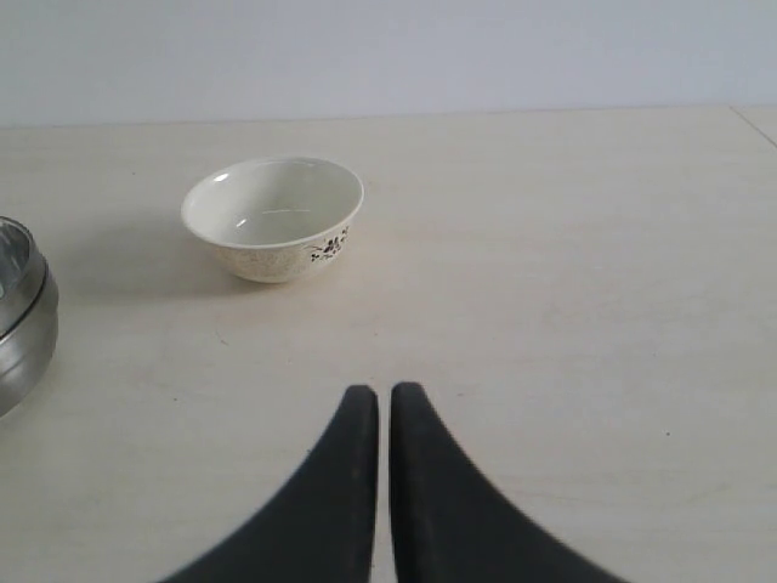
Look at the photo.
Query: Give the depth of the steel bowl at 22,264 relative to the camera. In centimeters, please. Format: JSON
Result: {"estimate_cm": 32.1}
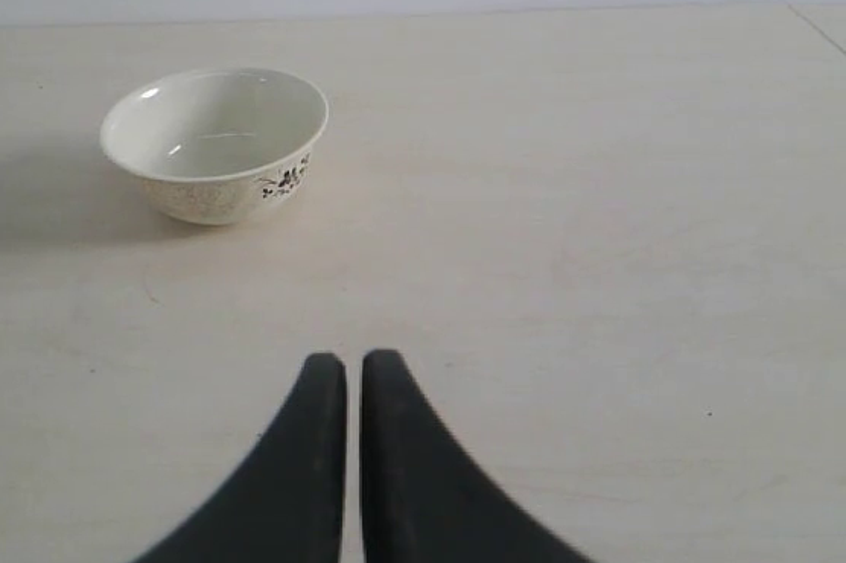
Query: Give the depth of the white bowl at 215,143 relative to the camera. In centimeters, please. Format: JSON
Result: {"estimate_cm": 47.2}
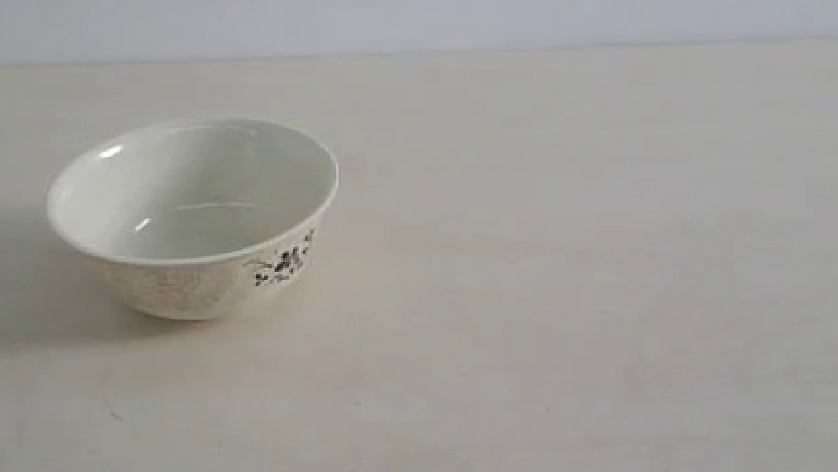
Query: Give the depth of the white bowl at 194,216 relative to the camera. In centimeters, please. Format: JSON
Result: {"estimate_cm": 47.3}
